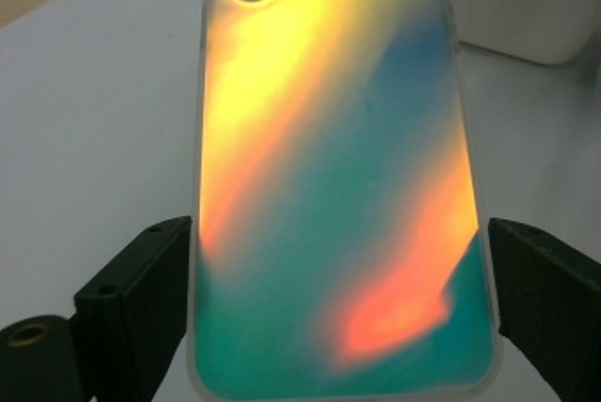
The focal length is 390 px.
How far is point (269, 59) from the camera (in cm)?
9.9
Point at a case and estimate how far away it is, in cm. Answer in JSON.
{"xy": [331, 220], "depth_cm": 8.9}
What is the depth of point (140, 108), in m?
0.26
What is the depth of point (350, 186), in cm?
9.1
